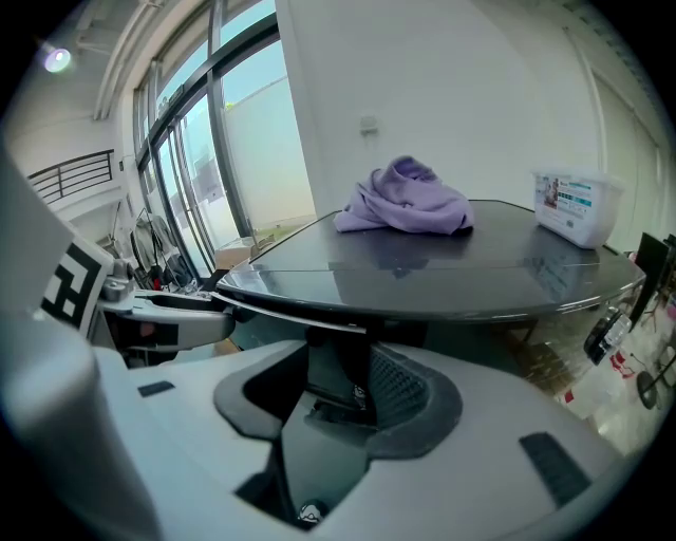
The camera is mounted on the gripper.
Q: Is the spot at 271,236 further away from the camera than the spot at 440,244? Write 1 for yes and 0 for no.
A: 1
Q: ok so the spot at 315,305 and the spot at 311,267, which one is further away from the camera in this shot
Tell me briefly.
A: That's the spot at 311,267.
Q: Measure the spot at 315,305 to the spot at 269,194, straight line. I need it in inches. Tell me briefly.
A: Just about 54.2 inches.
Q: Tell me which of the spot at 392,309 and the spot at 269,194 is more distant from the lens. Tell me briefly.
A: That's the spot at 269,194.
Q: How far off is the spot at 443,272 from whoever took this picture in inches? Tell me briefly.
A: Around 4.4 inches.
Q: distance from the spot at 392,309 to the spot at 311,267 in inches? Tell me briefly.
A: Straight line: 3.2 inches.
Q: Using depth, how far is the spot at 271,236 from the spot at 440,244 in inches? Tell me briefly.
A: Estimated: 48.0 inches.
